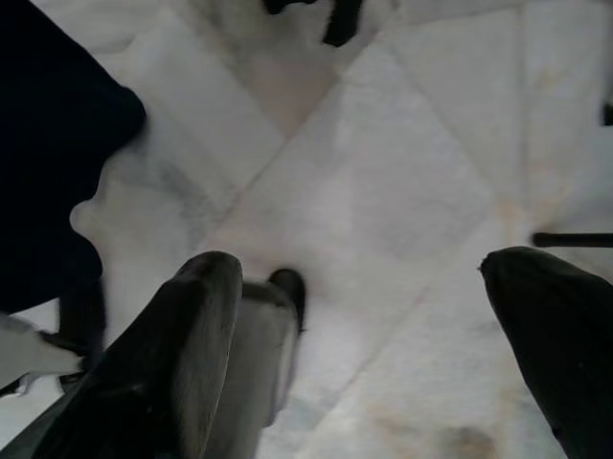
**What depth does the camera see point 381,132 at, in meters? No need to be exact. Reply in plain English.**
Roughly 0.63 meters from the viewpoint.

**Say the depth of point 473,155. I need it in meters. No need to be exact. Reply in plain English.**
The camera is 0.64 meters from point 473,155.

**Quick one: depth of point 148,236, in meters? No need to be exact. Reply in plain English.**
Depth: 0.62 meters.

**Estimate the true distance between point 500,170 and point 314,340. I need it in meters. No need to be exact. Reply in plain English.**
Just about 0.42 meters.

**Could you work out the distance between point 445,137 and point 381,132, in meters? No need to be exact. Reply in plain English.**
Estimated: 0.11 meters.

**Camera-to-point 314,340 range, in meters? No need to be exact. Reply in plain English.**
It's about 0.63 meters away.

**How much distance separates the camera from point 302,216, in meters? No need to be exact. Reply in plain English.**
Depth: 0.63 meters.

